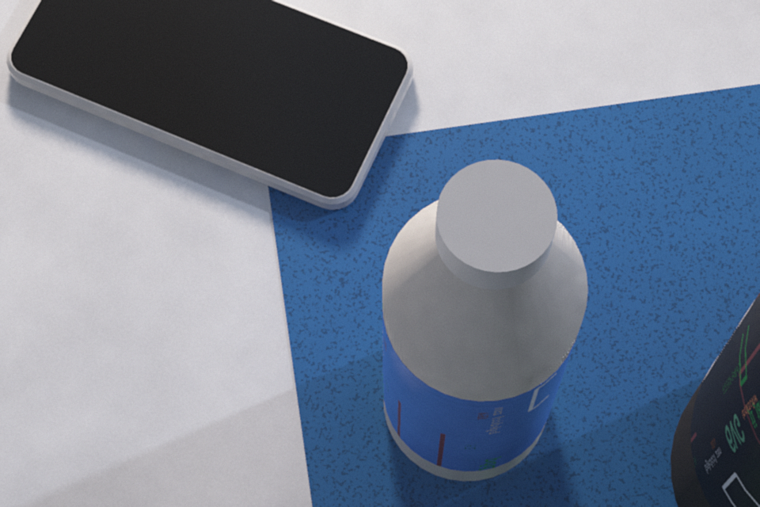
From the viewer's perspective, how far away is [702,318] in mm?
574

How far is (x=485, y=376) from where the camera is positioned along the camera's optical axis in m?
0.439

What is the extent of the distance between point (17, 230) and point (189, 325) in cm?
7.4

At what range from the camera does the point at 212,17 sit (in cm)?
60.8

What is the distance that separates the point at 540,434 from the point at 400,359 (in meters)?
0.108

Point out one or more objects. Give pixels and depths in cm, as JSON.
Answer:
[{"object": "phone", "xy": [225, 84], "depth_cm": 59.8}]

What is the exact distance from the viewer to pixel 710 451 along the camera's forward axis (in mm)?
490

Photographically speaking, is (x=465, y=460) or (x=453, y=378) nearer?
(x=453, y=378)

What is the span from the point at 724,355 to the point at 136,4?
0.865 ft

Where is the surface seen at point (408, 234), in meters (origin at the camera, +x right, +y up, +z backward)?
(0.008, 0.005, -0.448)

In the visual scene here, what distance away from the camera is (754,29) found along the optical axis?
61.5cm

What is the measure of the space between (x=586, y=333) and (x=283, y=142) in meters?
0.129

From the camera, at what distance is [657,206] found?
589mm

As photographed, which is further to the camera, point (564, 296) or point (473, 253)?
point (564, 296)

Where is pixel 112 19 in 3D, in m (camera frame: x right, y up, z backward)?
(-0.100, 0.087, -0.608)

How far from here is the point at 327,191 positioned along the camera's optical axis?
583 millimetres

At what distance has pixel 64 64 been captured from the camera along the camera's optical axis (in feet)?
1.972

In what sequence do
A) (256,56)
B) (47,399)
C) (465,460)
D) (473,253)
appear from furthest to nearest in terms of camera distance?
(256,56) > (47,399) > (465,460) > (473,253)
